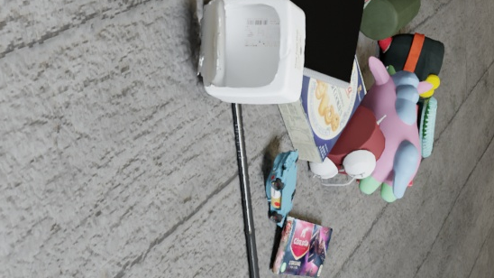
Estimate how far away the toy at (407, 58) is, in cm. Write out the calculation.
Endpoints: (379, 56), (444, 56)
Physical size ≈ 11.1 cm
Size in pixels = 444 - 379 = 65 px
Focal length ≈ 830 px
Distance = focal length × physical size / size in pixels = 830 × 11.1 / 65 = 141.7 cm
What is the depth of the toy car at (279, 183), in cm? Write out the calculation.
Endpoints: (287, 151), (277, 226)
Physical size ≈ 9.4 cm
Size in pixels = √((287 - 277)² + (226 - 151)²) = 76 px
Distance = focal length × physical size / size in pixels = 830 × 9.4 / 76 = 102.7 cm
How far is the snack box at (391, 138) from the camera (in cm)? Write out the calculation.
Endpoints: (390, 104), (390, 183)
Physical size ≈ 12.7 cm
Size in pixels = 183 - 104 = 79 px
Distance = focal length × physical size / size in pixels = 830 × 12.7 / 79 = 133.4 cm
